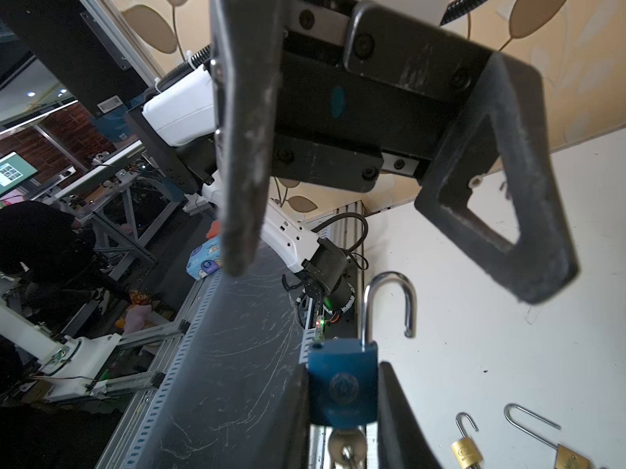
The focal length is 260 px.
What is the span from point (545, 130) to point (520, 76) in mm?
23

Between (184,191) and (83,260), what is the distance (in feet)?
8.375

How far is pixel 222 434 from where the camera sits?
497 mm

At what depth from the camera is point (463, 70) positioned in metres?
0.093

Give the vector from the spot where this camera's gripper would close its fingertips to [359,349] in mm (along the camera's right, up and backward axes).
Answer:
(5, 12, 8)

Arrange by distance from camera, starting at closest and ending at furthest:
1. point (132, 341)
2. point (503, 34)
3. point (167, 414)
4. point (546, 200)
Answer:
point (546, 200) → point (503, 34) → point (167, 414) → point (132, 341)

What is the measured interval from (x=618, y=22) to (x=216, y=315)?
106.0 centimetres

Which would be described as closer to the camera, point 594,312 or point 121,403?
point 594,312

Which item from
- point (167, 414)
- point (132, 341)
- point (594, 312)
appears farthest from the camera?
point (132, 341)

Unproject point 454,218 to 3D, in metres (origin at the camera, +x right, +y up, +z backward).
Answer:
(0.057, 0.006, -0.100)

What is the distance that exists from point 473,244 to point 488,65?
0.064 metres

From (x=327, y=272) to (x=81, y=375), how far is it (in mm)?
752

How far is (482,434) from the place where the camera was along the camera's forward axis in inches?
12.01

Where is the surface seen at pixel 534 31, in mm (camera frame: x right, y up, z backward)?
(431, 372, -454)

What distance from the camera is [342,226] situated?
724mm

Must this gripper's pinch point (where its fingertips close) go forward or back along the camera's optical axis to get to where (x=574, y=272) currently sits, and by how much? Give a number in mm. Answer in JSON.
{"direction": "back", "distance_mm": 39}

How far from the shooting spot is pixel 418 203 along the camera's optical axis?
0.129m

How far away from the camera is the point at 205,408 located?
55.5cm

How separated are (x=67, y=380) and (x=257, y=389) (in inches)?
23.46

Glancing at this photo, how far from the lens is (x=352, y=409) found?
82mm

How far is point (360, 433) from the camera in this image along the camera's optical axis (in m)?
0.068

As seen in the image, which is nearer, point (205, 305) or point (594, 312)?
point (594, 312)

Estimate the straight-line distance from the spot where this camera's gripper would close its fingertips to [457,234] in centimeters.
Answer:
6.6

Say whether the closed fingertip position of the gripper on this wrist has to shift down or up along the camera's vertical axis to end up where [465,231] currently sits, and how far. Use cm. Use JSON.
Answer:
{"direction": "up", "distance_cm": 4.9}

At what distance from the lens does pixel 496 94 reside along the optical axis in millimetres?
85

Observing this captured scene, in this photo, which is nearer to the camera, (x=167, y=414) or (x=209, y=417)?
(x=209, y=417)

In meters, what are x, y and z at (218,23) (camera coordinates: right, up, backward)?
(-0.023, 0.050, -0.069)
